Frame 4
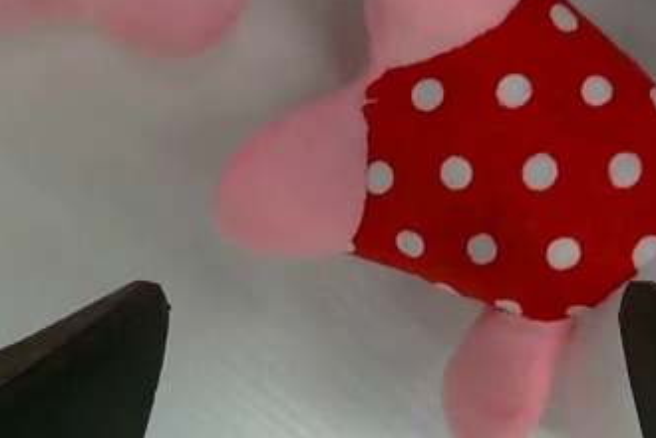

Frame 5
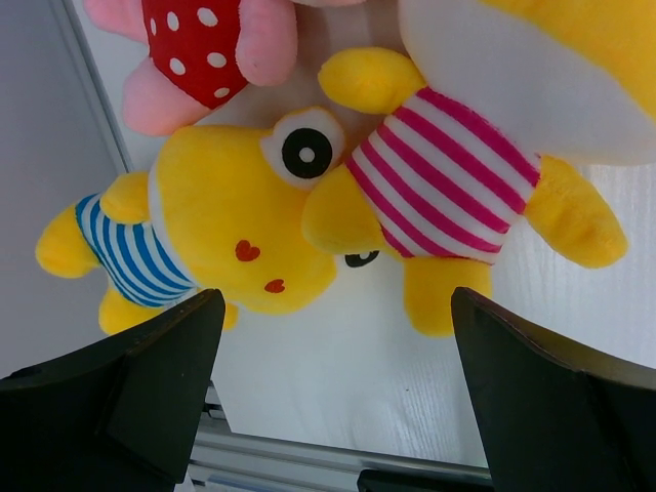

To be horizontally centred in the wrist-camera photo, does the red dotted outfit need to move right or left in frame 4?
left

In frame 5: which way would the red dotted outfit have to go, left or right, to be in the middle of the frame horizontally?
right

